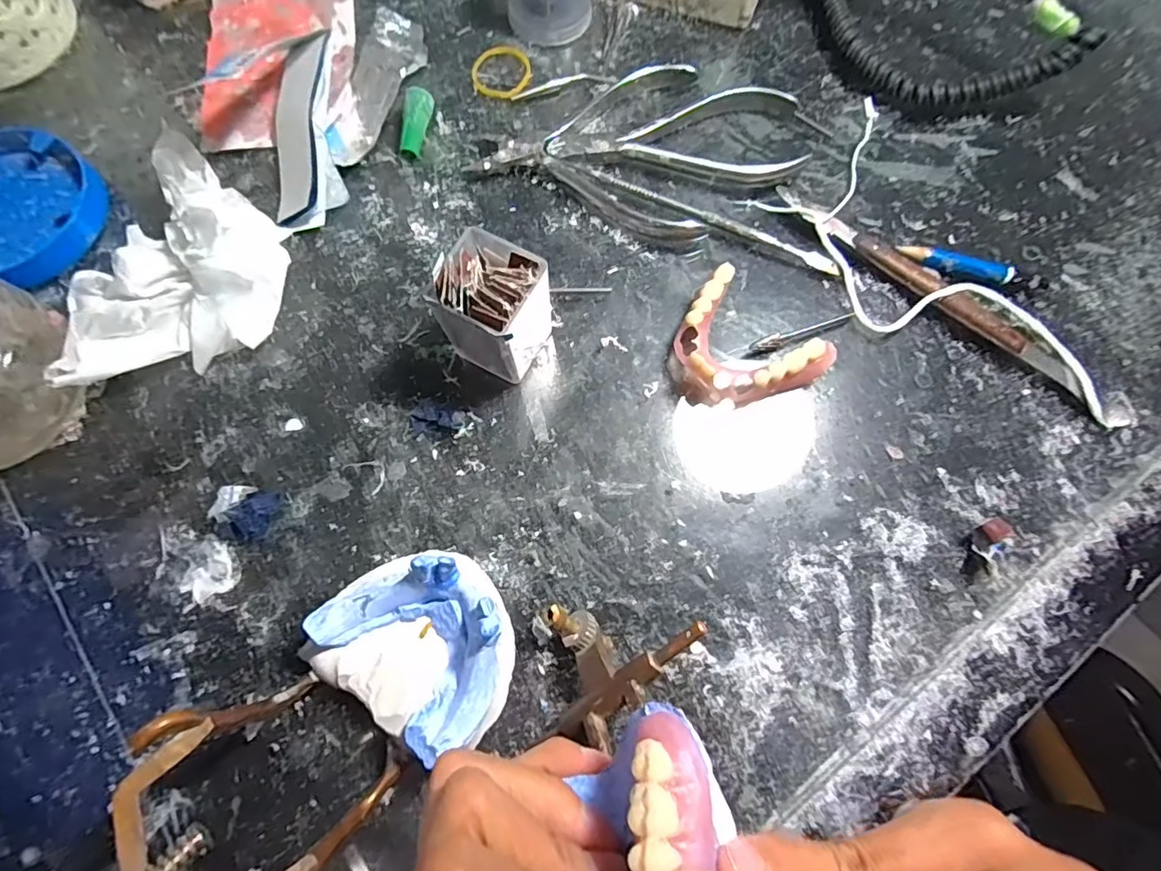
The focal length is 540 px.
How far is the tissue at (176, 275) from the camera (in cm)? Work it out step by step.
Edge pixels: (196, 147), (56, 386)
True size ≈ 11.6 cm
Size in the image = √((196 − 56)² + (386 − 147)²) = 277 px
Depth = focal length × true size ÷ size in the image = 540 × 11.6 ÷ 277 = 22.6 cm
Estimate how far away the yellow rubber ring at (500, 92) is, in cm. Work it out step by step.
Edge pixels: (470, 72), (532, 72)
True size ≈ 3.2 cm
Size in the image = 532 − 470 = 62 px
Depth = focal length × true size ÷ size in the image = 540 × 3.2 ÷ 62 = 27.9 cm
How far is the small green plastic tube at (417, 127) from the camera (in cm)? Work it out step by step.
Edge pixels: (421, 87), (411, 159)
True size ≈ 3.5 cm
Size in the image = √((421 − 411)² + (159 − 87)²) = 73 px
Depth = focal length × true size ÷ size in the image = 540 × 3.5 ÷ 73 = 25.9 cm
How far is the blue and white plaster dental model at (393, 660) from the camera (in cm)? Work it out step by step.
Edge pixels: (343, 588), (497, 720)
True size ≈ 7.1 cm
Size in the image = √((497 − 343)² + (720 − 588)²) = 203 px
Depth = focal length × true size ÷ size in the image = 540 × 7.1 ÷ 203 = 18.9 cm
